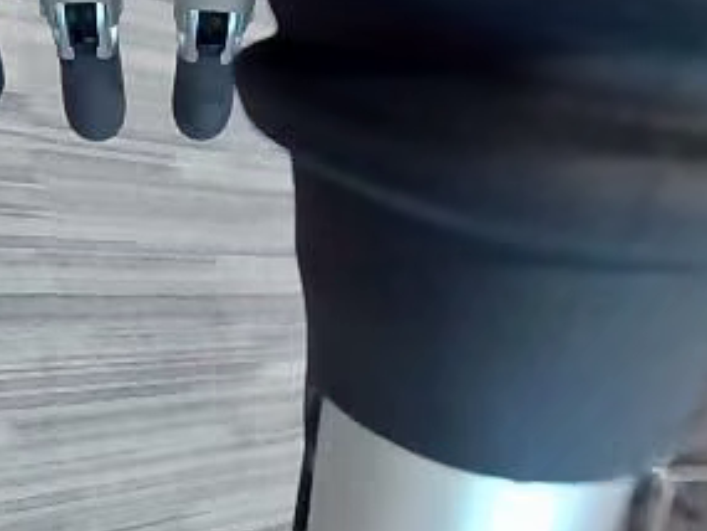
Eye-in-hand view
**Question:** How far away does the spot at pixel x=125, y=227 sit from the point where this was shot?
**Answer:** 63.5 cm

**Question:** Out of the spot at pixel x=626, y=259 and the spot at pixel x=137, y=467, which is closer in?
**Answer:** The spot at pixel x=626, y=259

**Question:** the depth at the spot at pixel x=60, y=351?
**Answer:** 57.4 cm

**Question:** What's the depth of the spot at pixel x=576, y=368 in this frame?
**Answer:** 7.3 cm

**Question:** Need depth of the spot at pixel x=375, y=90 from the camera.
**Answer:** 6.3 cm

**Question:** The spot at pixel x=566, y=524 closer than 12 cm to the lens?
**Answer:** Yes

**Question:** Measure the spot at pixel x=576, y=368 to the spot at pixel x=60, y=351, straight line.
**Answer:** 56.5 cm

